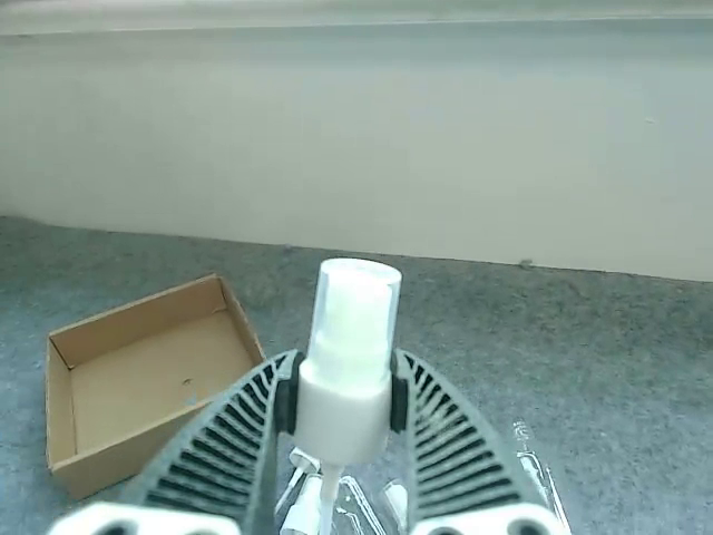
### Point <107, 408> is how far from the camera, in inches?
About 16.1 in from the camera.

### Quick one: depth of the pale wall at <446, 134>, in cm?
45.2 cm or so.

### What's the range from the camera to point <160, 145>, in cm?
Somewhere near 54.1 cm.

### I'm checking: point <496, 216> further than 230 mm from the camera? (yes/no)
Yes.

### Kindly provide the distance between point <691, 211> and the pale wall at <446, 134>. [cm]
About 22.2 cm, straight-line.

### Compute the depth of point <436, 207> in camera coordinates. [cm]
50.1 cm.

